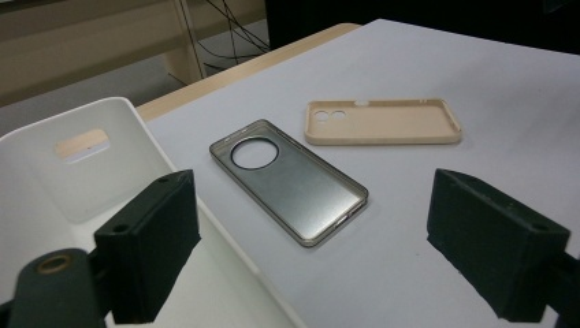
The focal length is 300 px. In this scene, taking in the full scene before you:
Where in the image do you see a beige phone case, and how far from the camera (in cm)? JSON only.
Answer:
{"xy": [382, 122], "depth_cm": 36.0}

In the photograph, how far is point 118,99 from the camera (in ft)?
0.81

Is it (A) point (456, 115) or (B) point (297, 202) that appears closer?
(B) point (297, 202)

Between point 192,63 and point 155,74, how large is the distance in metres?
0.63

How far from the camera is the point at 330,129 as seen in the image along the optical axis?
35.8 cm

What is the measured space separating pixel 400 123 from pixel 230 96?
242 mm

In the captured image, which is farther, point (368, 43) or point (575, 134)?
point (368, 43)

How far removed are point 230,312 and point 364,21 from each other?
1.34 metres

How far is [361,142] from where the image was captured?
12.98 inches

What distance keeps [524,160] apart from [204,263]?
0.32m

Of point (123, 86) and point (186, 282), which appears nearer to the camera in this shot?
point (186, 282)

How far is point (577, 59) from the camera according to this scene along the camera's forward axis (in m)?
0.44

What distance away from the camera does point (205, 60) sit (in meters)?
2.13

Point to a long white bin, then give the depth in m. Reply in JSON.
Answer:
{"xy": [84, 198], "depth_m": 0.270}

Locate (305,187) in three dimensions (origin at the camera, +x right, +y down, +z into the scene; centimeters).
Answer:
(1.6, 2.3, 28.9)

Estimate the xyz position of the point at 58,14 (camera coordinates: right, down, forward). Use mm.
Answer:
(-968, -629, 1234)

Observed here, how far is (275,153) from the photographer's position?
1.088 feet

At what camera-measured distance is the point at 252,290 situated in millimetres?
147

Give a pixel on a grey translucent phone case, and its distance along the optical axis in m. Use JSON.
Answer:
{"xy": [287, 182], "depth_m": 0.296}

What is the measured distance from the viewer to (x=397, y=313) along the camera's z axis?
0.20 m
